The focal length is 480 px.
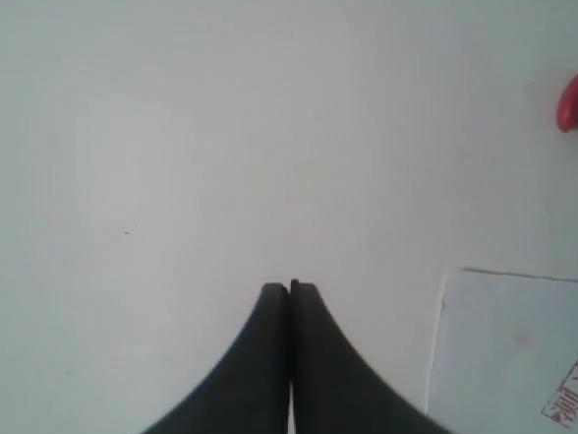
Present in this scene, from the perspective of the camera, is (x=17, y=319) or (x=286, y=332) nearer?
(x=286, y=332)

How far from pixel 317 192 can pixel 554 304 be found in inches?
5.07

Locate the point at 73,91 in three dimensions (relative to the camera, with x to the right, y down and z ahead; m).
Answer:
(-0.102, -0.060, 0.226)

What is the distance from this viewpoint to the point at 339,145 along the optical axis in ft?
0.762

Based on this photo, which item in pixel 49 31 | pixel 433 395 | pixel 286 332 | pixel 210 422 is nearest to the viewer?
pixel 210 422

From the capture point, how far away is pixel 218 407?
0.228 ft

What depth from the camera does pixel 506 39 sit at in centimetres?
22.7

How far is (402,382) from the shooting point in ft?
0.810

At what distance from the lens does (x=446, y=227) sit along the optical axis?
0.782ft

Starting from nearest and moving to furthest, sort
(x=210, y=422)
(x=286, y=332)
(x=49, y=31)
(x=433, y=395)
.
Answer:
1. (x=210, y=422)
2. (x=286, y=332)
3. (x=49, y=31)
4. (x=433, y=395)

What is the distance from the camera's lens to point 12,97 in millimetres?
226

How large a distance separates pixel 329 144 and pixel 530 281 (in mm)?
119

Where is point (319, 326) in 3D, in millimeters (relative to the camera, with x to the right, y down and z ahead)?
(6, 21, 94)

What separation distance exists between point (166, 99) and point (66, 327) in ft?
0.396

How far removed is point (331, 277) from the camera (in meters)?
0.240

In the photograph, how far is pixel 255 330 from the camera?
93 mm

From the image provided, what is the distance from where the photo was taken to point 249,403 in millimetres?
71

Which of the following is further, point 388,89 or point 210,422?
point 388,89

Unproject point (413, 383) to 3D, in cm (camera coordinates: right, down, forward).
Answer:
(6.1, 8.2, 24.7)

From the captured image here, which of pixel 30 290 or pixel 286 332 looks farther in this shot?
pixel 30 290

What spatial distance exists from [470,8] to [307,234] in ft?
0.431

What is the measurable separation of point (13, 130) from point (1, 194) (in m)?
0.031

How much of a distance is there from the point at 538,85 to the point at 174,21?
17.4 centimetres
